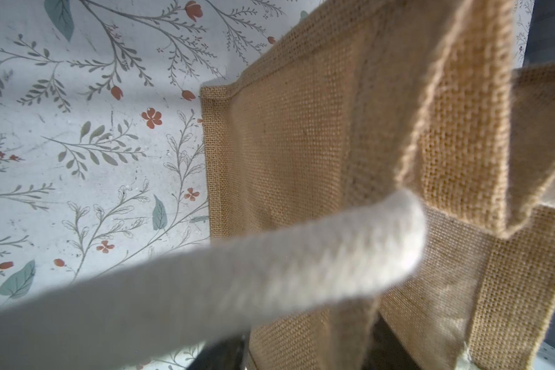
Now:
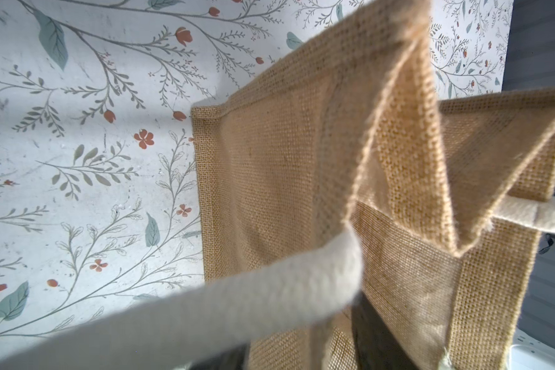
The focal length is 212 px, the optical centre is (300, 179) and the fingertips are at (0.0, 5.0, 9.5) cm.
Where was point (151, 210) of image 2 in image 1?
[158, 192]
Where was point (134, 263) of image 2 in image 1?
[141, 246]
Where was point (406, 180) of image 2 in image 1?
[448, 150]
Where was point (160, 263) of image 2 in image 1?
[167, 247]
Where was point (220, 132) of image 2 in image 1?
[230, 113]
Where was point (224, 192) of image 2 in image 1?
[233, 176]
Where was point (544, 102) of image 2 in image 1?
out of view
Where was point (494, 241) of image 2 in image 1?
[529, 230]
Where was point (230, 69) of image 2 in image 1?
[241, 48]
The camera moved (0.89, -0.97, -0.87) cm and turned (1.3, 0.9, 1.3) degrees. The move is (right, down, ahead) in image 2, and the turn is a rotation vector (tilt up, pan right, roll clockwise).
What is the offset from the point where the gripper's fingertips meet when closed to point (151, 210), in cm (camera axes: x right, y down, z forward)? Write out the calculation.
Same point in image 1: (158, 192)
Lens distortion: small, but non-square pixels can throw off triangulation
Depth ≈ 22.7 cm
Right of the camera ≈ -16.0 cm
Down from the camera ≈ 3.1 cm
From the fingertips = (right, down, depth) - fingertips = (-16.0, 3.1, 22.7) - (0.0, 5.0, 9.5) = (-16.0, -1.9, 13.2) cm
Would the fingertips close on that exact spot? no
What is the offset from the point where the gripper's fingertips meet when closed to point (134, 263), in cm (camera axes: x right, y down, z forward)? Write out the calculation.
Same point in image 1: (141, 246)
Lens distortion: small
Corrected for the turn = (141, 246) rotated by (-1.3, -0.9, -1.3) degrees = (136, 256)
Shift in y = 256 - 263 = -7 px, too small to triangulate
Depth ≈ 22.6 cm
Right of the camera ≈ -17.8 cm
Down from the camera ≈ 8.4 cm
From the fingertips = (right, down, depth) - fingertips = (-17.8, 8.4, 22.6) - (0.0, 5.0, 9.5) = (-17.8, 3.4, 13.1) cm
Would the fingertips close on that exact spot? no
